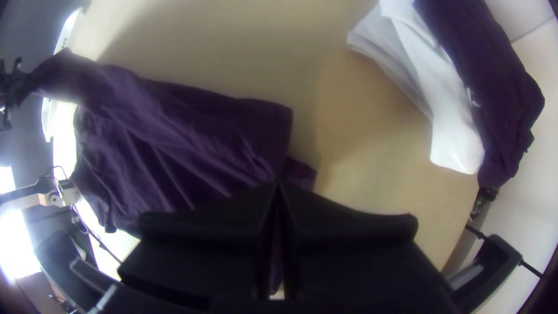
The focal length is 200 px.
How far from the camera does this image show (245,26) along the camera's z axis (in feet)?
0.874

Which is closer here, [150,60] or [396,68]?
[396,68]

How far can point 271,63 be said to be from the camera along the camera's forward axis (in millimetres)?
261

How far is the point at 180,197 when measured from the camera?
244 mm

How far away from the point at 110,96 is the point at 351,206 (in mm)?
451

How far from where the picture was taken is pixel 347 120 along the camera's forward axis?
9.72 inches

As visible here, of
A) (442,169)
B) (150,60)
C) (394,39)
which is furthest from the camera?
(150,60)

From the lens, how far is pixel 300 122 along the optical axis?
0.837ft

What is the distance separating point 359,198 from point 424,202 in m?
0.111

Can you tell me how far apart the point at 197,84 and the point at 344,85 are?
0.689 feet

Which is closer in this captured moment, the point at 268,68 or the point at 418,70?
the point at 418,70

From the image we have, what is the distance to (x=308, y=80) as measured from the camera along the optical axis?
0.833 feet

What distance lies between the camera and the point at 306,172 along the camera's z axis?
0.826 feet

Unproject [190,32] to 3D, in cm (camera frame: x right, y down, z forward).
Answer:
(-15.0, -16.9, 28.0)

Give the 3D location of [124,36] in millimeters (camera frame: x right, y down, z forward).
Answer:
(-349, -218, 307)

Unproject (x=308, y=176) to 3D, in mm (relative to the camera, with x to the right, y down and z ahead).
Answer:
(37, 56, 251)

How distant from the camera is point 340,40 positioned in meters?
0.248

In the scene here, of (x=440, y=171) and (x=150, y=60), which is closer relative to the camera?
(x=440, y=171)

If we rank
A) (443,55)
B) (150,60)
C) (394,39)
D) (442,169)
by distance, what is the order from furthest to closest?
(150,60)
(442,169)
(394,39)
(443,55)

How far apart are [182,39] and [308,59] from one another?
0.213 meters

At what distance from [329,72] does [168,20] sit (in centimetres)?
30.6

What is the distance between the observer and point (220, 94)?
0.268 m

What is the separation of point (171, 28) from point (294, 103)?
0.265 m
